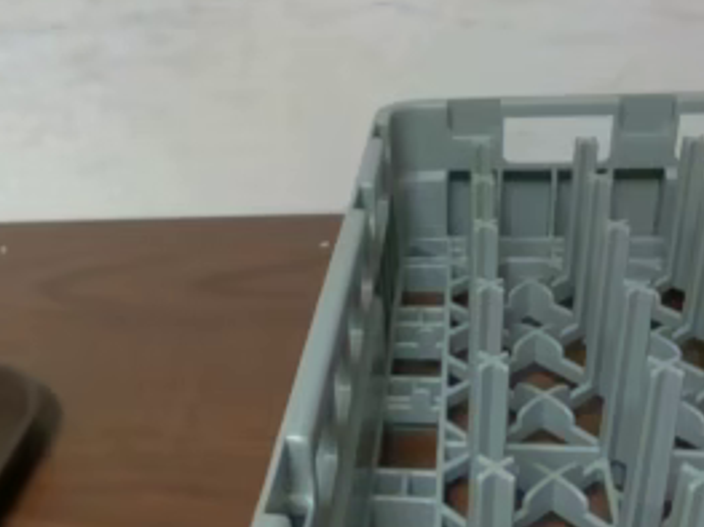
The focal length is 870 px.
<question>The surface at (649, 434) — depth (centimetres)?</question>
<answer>28.6 centimetres</answer>
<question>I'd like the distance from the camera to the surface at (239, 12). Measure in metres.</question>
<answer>0.566 metres</answer>
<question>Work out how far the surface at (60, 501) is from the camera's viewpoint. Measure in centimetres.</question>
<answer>35.9 centimetres</answer>
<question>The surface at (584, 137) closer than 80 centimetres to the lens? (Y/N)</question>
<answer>Y</answer>
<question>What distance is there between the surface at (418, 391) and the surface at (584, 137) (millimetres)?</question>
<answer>213 millimetres</answer>
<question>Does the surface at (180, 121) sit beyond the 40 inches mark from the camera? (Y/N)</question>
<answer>N</answer>
